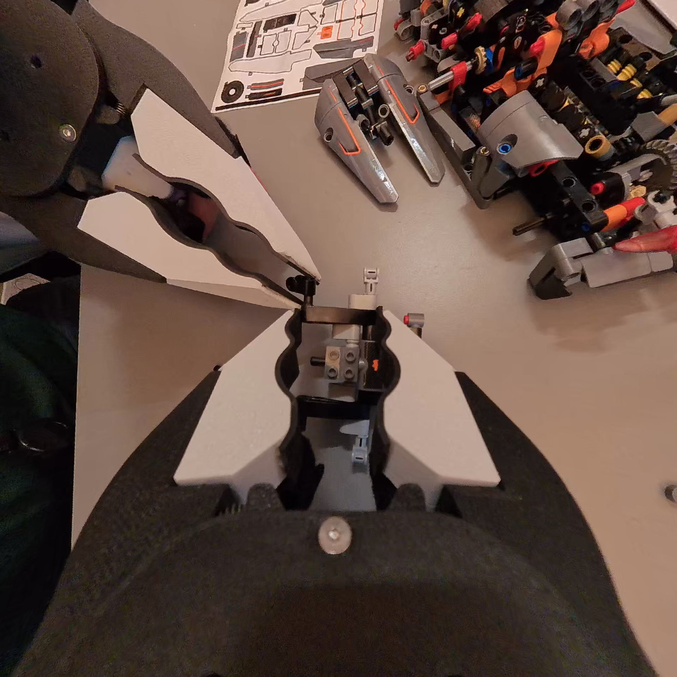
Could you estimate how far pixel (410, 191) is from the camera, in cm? roughly 19.4 cm
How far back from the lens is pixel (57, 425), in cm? roughly 22.3 cm
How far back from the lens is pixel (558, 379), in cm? roughly 14.6 cm
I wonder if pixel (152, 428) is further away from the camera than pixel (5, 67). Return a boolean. true
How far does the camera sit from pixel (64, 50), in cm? roughly 10.6 cm
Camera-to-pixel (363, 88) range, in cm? roughly 20.1 cm
